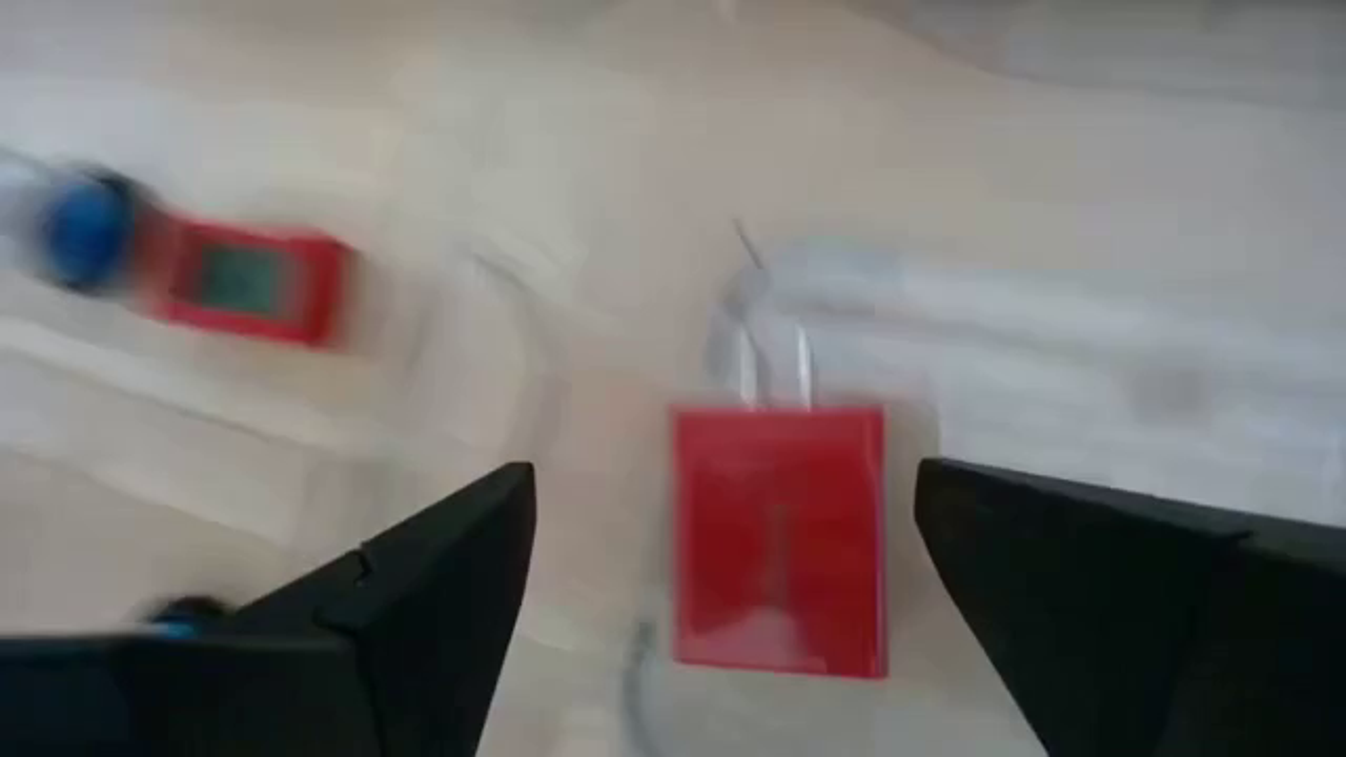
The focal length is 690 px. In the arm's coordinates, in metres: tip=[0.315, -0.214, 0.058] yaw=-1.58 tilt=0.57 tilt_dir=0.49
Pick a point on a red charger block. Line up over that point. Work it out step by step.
Red charger block: at (779, 472)
Spot straight below the gripper: (771, 486)
Error right in the image ≈ 0.001 m
Error up in the image ≈ 0.003 m
Image right, in the arm's axes = (cos(yaw), sin(yaw)) = (cos(-1.58), sin(-1.58)) = (-0.009, -1.000)
Image up, in the arm's axes = (-sin(yaw), cos(yaw)) = (1.000, -0.009)
Move = error right × image right + error up × image up = 0.001 × (-0.009, -1.000) + 0.003 × (1.000, -0.009) = (0.003, -0.001) m
Goal = tip + move = (0.315, -0.214) + (0.003, -0.001) = (0.318, -0.215) m
Distance to move = √(0.003² + (-0.001)²) = 0.003 m
Lined up before moving (within 0.02 m)? 0.003 < 0.02, so yes
